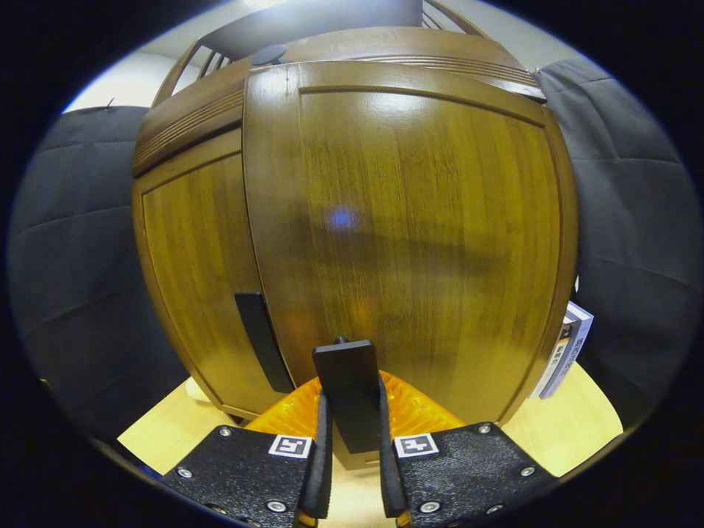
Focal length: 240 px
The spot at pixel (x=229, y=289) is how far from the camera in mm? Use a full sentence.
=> The z-distance from the camera to the spot at pixel (x=229, y=289) is 231 mm.
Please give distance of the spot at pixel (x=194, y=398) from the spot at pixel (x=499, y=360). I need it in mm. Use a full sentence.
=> A string stretched from the spot at pixel (x=194, y=398) to the spot at pixel (x=499, y=360) would measure 755 mm.
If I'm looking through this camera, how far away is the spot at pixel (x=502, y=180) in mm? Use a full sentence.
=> The range from the camera to the spot at pixel (x=502, y=180) is 121 mm.
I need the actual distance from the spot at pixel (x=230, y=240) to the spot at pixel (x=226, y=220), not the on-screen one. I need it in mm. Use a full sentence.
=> The actual distance between the spot at pixel (x=230, y=240) and the spot at pixel (x=226, y=220) is close to 23 mm.
